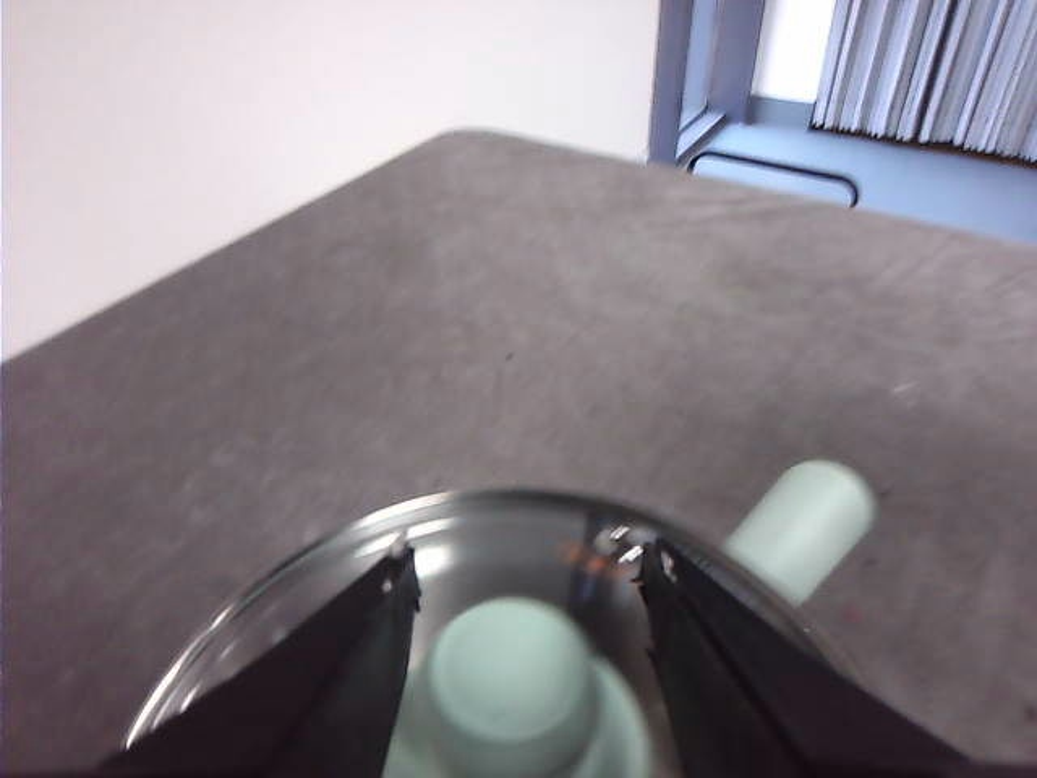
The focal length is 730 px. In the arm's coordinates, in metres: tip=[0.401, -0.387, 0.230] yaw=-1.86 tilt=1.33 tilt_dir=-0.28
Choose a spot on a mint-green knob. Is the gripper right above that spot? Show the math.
Mint-green knob: at (509, 671)
Spot straight below the gripper: (534, 582)
Error right in the image ≈ -0.005 m
Error up in the image ≈ -0.018 m
Image right, in the arm's axes = (cos(yaw), sin(yaw)) = (cos(-1.86), sin(-1.86)) = (-0.285, -0.958)
Image up, in the arm's axes = (-sin(yaw), cos(yaw)) = (0.958, -0.285)
Move = error right × image right + error up × image up = -0.005 × (-0.285, -0.958) + (-0.018) × (0.958, -0.285) = (-0.016, 0.010) m
New position = tip + move = (0.401, -0.387) + (-0.016, 0.010) = (0.385, -0.377) m
Distance to move = √((-0.016)² + 0.010²) = 0.019 m
Lined up (within 0.02 m)? 0.019 < 0.02, so yes
